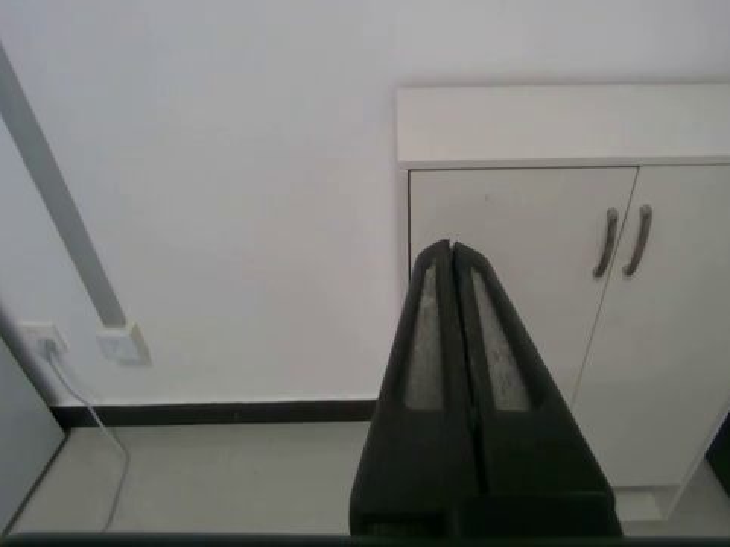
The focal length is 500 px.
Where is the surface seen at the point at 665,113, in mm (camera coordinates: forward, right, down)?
(531, 333, -179)

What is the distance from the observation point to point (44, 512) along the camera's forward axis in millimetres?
949

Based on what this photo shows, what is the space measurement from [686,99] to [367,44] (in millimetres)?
394

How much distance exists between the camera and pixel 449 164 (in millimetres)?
439

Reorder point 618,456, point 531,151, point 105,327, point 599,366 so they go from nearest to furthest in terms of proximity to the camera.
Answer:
point 531,151 → point 599,366 → point 618,456 → point 105,327

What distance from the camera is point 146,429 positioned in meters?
1.07

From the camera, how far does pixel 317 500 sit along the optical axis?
915 millimetres

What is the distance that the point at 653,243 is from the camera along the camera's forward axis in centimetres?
49.0

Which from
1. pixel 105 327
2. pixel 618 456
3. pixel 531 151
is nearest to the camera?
pixel 531 151

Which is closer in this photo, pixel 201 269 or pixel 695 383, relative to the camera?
pixel 695 383

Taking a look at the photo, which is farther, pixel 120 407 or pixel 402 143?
pixel 120 407

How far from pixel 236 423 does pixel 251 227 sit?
18.56 inches

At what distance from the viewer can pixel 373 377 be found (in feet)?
3.15

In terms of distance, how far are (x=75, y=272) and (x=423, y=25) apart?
0.65 meters

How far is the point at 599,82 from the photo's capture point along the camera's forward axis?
638 mm

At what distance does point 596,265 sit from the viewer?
0.51 metres

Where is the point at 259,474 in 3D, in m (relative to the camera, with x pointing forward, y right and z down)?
(0.968, -0.197, 0.380)

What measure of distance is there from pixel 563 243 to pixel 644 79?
0.32 m

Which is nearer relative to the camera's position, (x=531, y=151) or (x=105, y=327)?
(x=531, y=151)

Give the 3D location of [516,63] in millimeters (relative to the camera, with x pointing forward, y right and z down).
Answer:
(630, 194, -269)

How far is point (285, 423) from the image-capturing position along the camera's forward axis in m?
1.05

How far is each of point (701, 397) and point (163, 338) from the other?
85.9cm

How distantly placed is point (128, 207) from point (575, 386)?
0.68m
